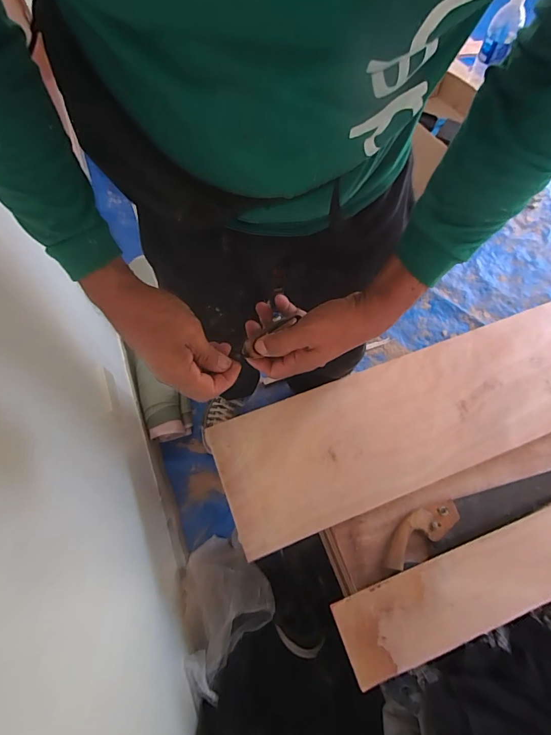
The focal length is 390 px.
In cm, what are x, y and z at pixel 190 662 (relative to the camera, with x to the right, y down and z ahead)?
(-17.2, 59.8, 78.8)

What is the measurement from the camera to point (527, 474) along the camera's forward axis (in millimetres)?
816

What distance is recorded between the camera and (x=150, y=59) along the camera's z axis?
0.244 m

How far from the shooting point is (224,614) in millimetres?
832

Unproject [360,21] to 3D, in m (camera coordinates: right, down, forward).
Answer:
(0.043, -0.176, 0.198)

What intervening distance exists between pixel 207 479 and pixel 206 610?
336 mm

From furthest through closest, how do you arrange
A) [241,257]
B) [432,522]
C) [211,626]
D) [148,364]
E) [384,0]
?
[211,626]
[432,522]
[241,257]
[148,364]
[384,0]

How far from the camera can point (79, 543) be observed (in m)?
0.598

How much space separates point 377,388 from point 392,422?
83mm

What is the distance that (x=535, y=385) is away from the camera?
86.8 centimetres

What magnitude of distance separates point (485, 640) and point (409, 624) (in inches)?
5.17

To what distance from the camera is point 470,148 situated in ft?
1.135

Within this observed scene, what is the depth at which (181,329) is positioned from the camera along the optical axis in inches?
15.32

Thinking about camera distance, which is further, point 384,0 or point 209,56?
point 209,56

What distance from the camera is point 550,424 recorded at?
841mm

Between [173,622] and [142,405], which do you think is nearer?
[173,622]

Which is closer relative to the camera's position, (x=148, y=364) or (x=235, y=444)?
(x=148, y=364)

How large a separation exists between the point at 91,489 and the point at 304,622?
0.596 metres

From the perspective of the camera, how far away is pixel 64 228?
338mm

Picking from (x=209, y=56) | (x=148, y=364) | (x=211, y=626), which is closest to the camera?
(x=209, y=56)

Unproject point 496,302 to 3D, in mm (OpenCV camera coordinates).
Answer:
(774, -228, 1360)

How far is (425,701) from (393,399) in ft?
1.693
